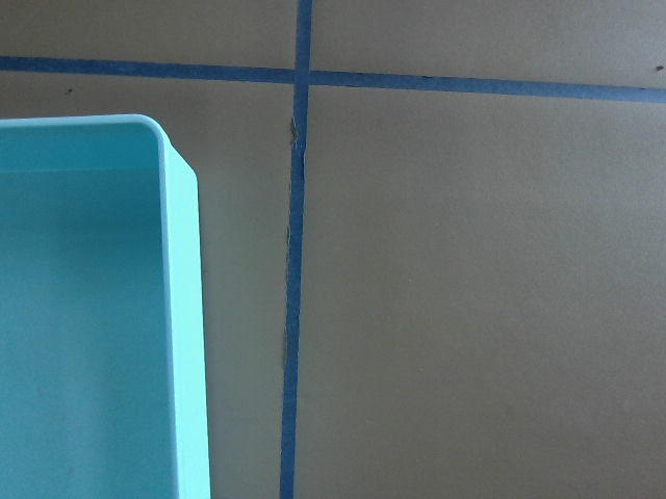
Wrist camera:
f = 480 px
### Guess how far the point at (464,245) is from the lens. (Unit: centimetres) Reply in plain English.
In camera coordinates, the point at (464,245) has a depth of 35.6 cm.

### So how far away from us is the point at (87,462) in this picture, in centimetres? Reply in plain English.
In this image, the depth of the point at (87,462) is roughly 34.0 cm.

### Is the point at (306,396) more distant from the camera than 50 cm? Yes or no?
No

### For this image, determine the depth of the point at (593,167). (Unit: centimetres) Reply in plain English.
Measured from the camera, the point at (593,167) is 35.9 cm away.

